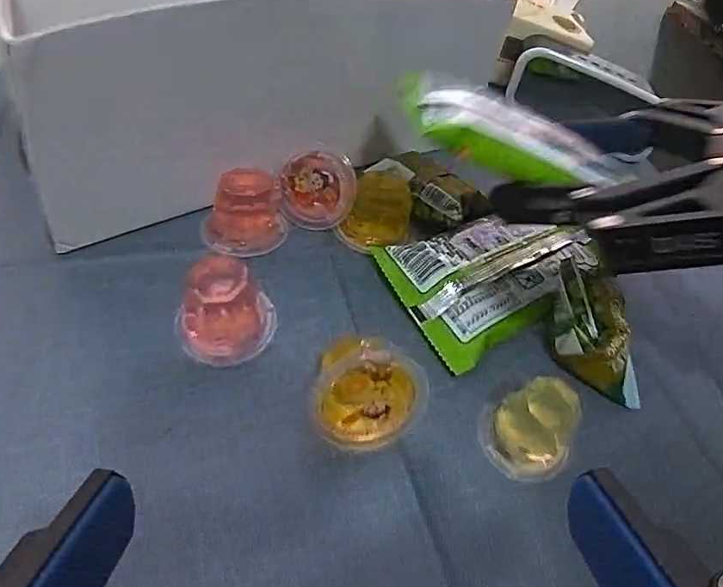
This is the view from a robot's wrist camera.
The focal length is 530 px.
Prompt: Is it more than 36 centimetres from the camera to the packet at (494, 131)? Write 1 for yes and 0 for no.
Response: 0

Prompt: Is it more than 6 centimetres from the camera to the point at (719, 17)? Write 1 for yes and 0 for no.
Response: 1

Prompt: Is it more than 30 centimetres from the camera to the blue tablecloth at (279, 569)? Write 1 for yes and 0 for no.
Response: 0

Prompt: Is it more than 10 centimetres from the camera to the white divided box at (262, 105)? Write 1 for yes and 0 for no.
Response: 1

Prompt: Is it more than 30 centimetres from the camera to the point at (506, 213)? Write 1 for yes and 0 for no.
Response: 0

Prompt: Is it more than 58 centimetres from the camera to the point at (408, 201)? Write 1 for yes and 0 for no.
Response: 0

